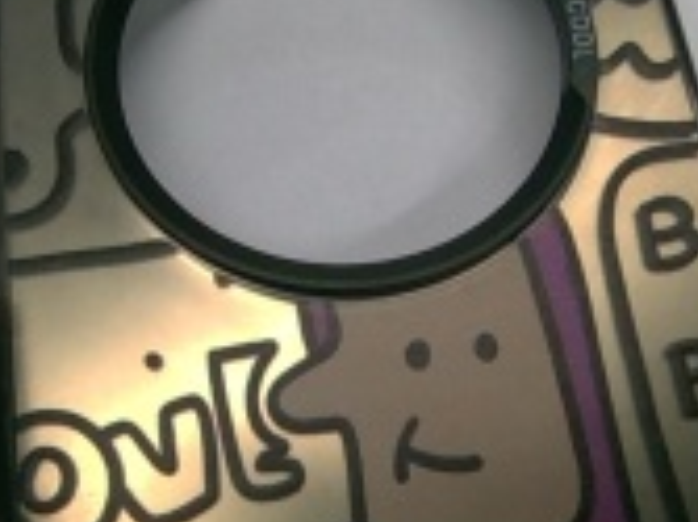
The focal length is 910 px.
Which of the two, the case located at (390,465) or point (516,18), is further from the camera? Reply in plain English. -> Probably point (516,18).
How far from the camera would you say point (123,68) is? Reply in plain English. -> Somewhere near 11.0 centimeters.
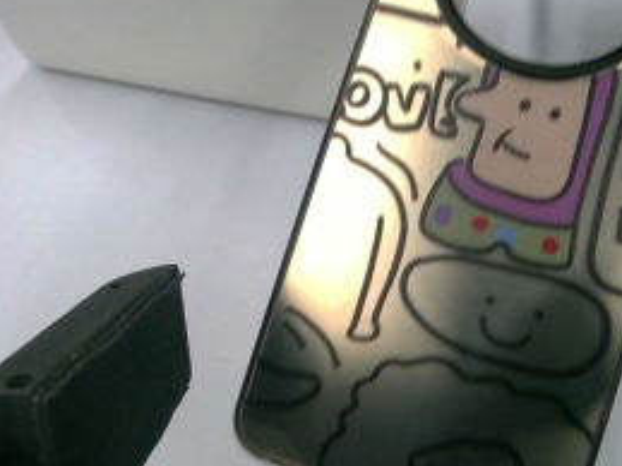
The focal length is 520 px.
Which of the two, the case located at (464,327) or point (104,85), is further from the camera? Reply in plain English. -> Probably point (104,85).
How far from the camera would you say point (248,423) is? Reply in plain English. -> Somewhere near 12.1 centimeters.
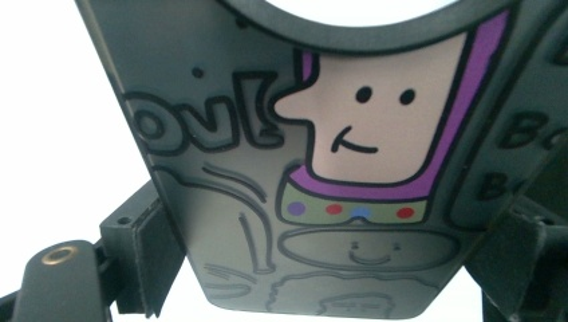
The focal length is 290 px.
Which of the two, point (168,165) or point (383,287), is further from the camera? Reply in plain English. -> Probably point (383,287).
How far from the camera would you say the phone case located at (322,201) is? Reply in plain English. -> Somewhere near 5.7 centimeters.
